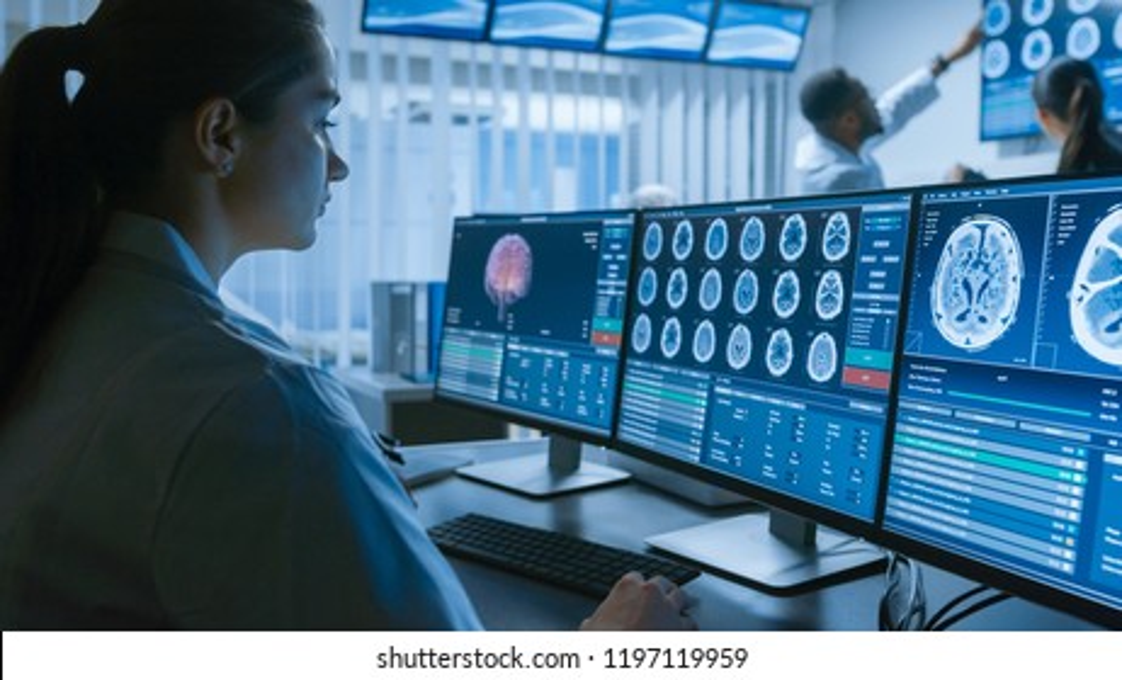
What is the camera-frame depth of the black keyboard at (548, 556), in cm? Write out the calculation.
Edge pixels: (435, 525), (678, 585)
True size across the line of sight: about 30.7 cm
Size in pixels = sqrt((678 - 435)^2 + (585 - 525)^2) = 250 px
Focal length: about 990 px
Depth = focal length * true size / size in pixels = 990 * 30.7 / 250 = 121.6 cm
